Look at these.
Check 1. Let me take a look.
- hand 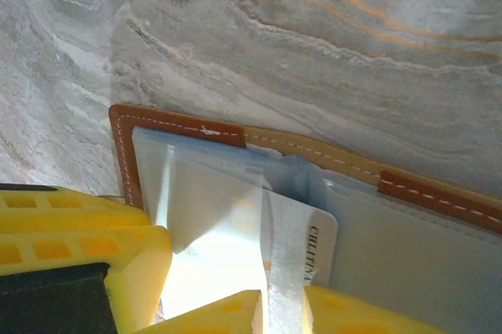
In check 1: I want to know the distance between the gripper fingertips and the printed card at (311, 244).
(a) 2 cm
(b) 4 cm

(a)

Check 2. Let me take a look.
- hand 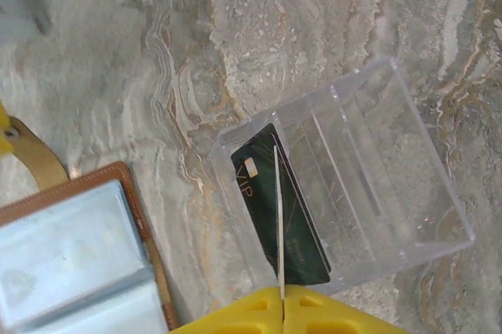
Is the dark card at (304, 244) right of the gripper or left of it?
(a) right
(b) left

(a)

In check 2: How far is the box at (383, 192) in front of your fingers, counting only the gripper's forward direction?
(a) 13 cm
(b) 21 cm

(a)

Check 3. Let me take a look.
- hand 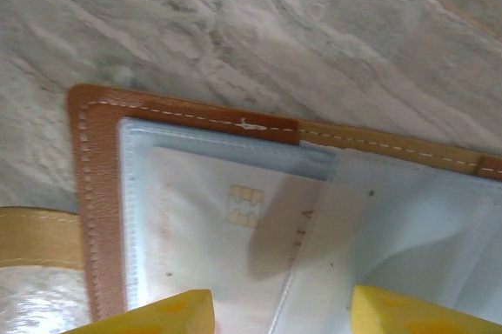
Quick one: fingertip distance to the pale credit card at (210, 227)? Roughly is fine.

3 cm

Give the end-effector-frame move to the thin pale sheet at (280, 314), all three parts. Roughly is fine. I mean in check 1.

0 cm to the left, then 1 cm down, then 1 cm forward

